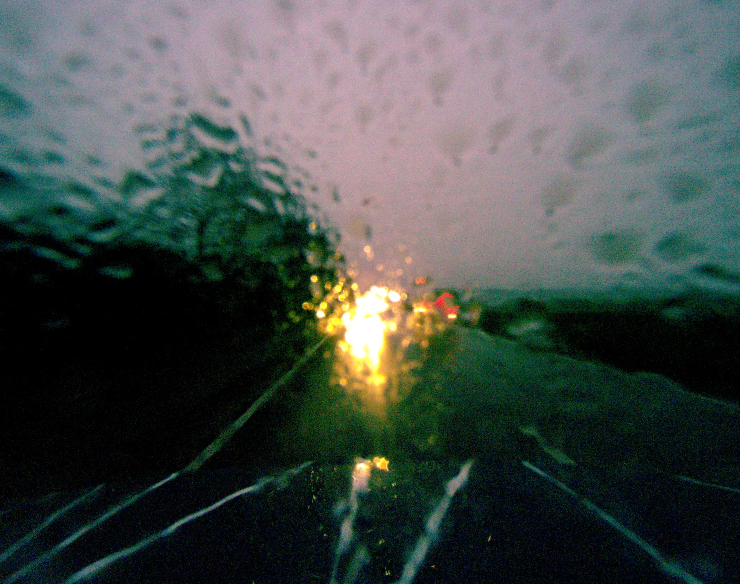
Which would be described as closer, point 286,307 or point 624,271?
point 624,271

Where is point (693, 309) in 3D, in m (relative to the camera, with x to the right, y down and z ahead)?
(43.33, 2.41, 42.98)

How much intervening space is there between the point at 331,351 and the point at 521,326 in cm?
2201

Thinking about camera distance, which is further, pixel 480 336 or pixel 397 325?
pixel 397 325

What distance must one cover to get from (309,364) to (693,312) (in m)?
49.5

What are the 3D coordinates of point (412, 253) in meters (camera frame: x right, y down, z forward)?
(0.33, -0.31, 2.52)

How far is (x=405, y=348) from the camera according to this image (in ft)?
33.9

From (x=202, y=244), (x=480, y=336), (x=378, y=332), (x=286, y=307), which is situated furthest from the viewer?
(x=286, y=307)

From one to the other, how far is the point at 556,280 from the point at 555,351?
10034 mm

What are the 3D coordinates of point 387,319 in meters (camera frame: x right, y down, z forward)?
(1.33, 2.16, 24.22)

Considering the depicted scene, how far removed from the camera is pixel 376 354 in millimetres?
9280

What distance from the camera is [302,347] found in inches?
460

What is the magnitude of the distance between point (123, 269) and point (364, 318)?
22.3m

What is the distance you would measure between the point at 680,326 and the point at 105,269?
114ft

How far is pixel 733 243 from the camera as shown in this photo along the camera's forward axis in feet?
5.57

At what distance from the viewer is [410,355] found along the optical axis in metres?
9.19

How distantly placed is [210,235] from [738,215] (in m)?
24.8

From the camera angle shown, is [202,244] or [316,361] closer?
[316,361]

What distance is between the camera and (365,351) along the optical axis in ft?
32.8

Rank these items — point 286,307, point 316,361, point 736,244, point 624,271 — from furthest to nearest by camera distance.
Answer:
point 286,307 → point 316,361 → point 624,271 → point 736,244

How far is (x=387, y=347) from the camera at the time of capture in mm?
10896

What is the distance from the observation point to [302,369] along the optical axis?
758cm

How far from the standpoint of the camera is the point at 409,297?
2.73 meters
